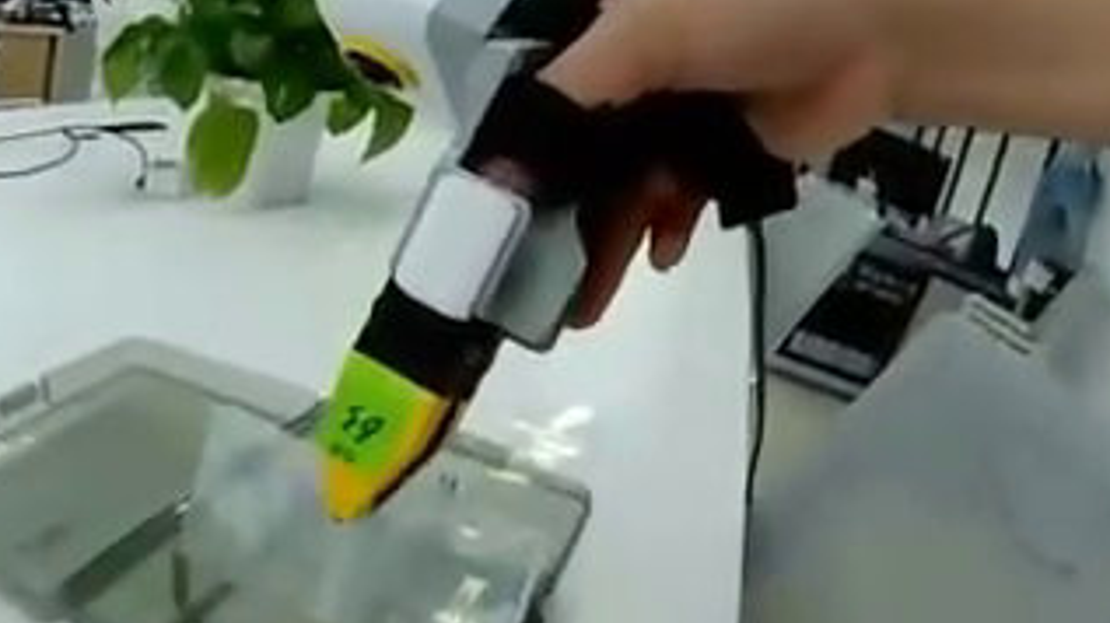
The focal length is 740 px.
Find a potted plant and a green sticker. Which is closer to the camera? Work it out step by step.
Potted plant: pixel (246, 57), depth ≈ 59.8 cm
Green sticker: pixel (369, 414), depth ≈ 18.3 cm
Depths: 18.3 < 59.8
Answer: green sticker
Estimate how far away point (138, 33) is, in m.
0.574
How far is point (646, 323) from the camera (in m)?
0.669
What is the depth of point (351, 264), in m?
0.616
